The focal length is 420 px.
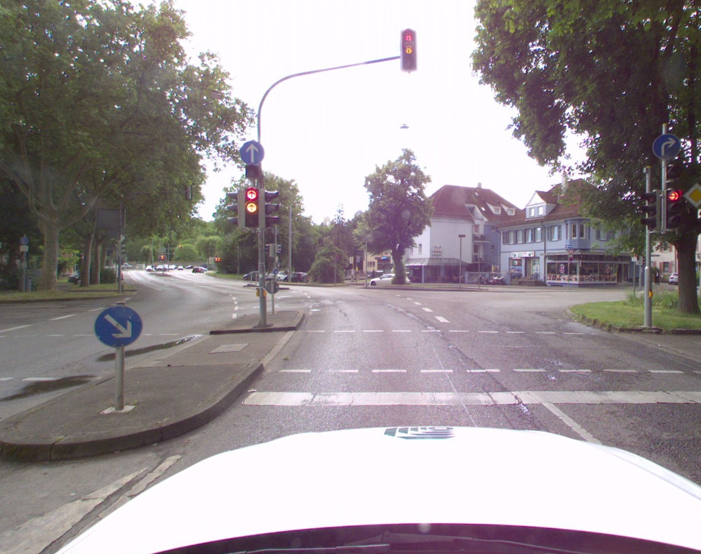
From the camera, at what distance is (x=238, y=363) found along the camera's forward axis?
6.51 m

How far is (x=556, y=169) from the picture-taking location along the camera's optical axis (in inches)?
613

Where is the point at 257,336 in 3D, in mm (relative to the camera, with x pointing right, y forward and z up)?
(-2005, 9997, -1310)

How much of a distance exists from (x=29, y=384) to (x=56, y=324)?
8.57m

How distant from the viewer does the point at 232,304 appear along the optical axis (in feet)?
65.8

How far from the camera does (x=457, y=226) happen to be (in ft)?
185

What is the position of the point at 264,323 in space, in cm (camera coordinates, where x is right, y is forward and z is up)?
(-206, 1104, -112)

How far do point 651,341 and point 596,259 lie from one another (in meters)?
37.8

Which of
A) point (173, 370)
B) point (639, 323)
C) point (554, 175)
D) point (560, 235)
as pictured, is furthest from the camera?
point (560, 235)

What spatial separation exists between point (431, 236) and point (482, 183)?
635 inches

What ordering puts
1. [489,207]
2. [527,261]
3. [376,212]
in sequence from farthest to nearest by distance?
[489,207] > [527,261] > [376,212]

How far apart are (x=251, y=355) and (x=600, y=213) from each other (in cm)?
1206

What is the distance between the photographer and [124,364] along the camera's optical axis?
7.81m

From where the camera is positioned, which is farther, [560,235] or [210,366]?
[560,235]

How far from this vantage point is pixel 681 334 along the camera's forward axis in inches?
364

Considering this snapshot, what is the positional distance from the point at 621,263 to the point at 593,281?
5.27 m

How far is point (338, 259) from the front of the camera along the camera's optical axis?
41.4 metres

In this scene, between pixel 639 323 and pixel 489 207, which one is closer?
pixel 639 323

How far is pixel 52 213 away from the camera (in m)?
25.3

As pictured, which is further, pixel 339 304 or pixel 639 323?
pixel 339 304

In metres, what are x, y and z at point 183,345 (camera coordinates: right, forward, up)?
(-3.37, 9.48, -1.39)

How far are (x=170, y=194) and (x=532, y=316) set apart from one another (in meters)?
28.4

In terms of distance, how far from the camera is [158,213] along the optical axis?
1546 inches
